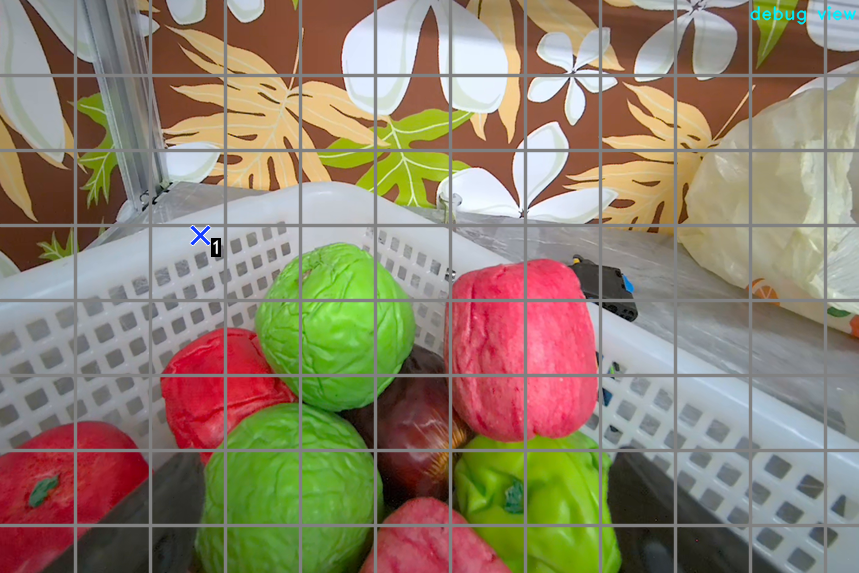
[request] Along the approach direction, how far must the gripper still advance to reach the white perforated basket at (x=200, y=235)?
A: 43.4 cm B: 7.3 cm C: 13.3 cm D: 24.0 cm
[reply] C: 13.3 cm
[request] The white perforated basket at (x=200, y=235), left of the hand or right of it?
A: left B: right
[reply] A: left
